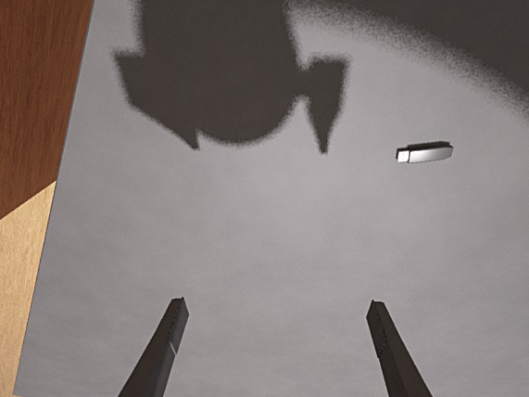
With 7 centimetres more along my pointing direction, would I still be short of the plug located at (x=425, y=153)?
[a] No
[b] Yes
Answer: b
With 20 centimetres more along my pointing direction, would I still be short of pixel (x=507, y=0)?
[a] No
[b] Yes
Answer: a
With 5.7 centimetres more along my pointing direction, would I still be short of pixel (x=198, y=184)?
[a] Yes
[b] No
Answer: a
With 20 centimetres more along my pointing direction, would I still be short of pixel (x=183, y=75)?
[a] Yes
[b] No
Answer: b
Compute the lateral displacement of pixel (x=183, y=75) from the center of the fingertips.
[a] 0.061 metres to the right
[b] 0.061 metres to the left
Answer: b
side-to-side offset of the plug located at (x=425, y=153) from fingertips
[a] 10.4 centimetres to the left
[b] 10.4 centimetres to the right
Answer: b
